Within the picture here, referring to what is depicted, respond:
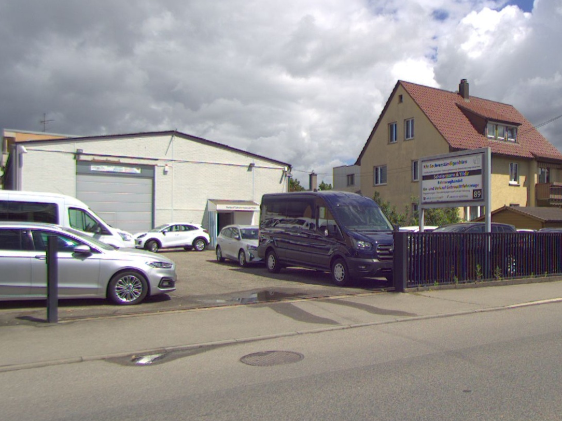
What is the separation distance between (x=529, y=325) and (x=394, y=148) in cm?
2810

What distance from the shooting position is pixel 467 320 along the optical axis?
811 centimetres

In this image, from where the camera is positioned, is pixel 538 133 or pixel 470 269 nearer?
pixel 470 269

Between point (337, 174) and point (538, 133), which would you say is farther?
point (337, 174)

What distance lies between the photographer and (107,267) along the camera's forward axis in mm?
9892

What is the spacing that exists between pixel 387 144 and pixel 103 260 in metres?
28.2

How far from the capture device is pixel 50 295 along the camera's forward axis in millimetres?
8384

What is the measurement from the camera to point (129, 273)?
10.1 m

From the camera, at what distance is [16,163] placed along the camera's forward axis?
26.8 metres

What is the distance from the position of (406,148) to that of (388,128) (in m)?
2.83

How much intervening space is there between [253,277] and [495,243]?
260 inches

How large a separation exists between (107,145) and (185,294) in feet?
66.0

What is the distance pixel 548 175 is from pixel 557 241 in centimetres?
2369

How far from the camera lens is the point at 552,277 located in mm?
13932

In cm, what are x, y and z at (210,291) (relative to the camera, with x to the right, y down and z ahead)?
(-147, 166, 1111)

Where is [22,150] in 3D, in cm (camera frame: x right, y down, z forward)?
(-1263, -280, 2698)

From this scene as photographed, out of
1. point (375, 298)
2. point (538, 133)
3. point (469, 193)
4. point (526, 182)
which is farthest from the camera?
point (538, 133)

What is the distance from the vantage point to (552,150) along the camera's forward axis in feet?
117

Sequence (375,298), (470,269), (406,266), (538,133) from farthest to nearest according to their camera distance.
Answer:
(538,133), (470,269), (406,266), (375,298)

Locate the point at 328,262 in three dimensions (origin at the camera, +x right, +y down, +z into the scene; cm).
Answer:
(126, 130, 1318)

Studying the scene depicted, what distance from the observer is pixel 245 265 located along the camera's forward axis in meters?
17.2

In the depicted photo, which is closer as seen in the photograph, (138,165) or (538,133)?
(138,165)

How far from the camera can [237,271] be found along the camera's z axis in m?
15.2
